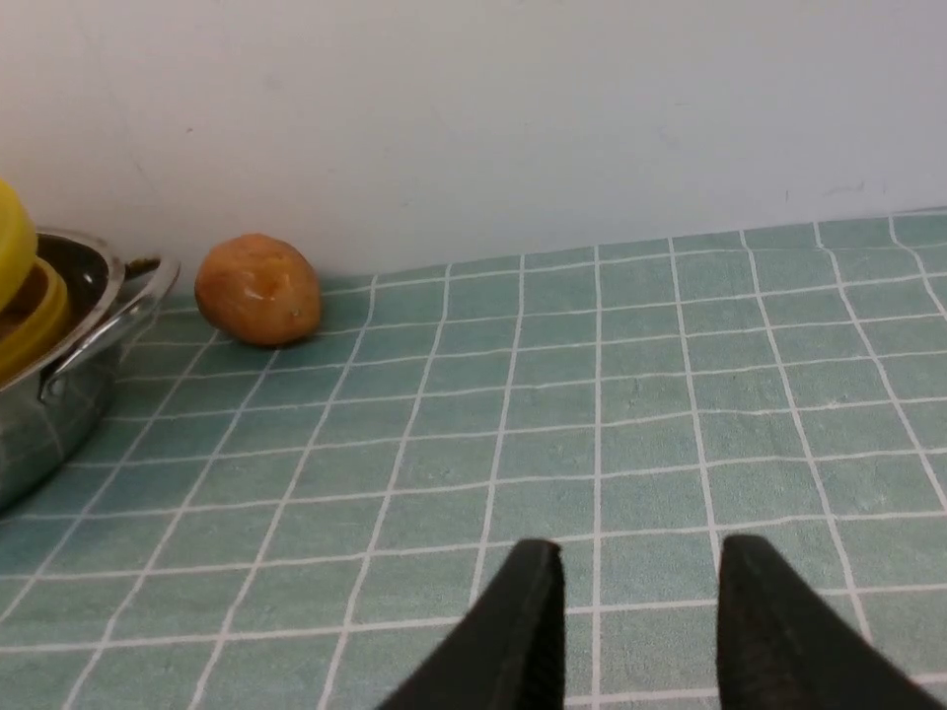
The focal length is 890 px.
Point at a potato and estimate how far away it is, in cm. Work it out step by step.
Location: (256, 287)
Edges: (243, 340), (278, 240)
Apparent span = √((278 - 243)² + (340 - 240)²) = 106 px
Real span ≈ 6.1 cm
Distance from the camera = focal length · real span / apparent span = 890 · 6.1 / 106 = 51.2 cm
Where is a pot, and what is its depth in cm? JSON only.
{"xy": [29, 422], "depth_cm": 40.0}
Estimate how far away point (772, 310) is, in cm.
50.5
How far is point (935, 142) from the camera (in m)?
0.550
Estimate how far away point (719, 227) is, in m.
0.579
